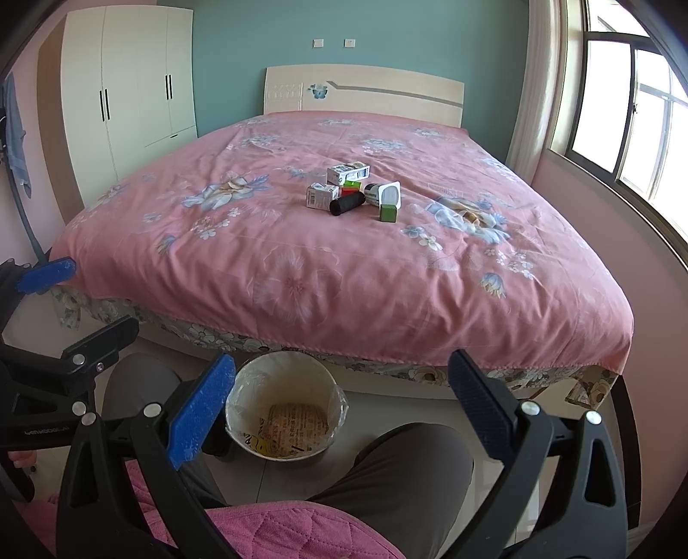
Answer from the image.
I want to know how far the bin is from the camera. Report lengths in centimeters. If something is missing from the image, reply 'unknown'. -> 71.4
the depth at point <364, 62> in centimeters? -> 170.4
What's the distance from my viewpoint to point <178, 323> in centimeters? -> 50.3
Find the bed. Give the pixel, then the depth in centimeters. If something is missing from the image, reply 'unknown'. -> <336, 267>, 41.6 cm
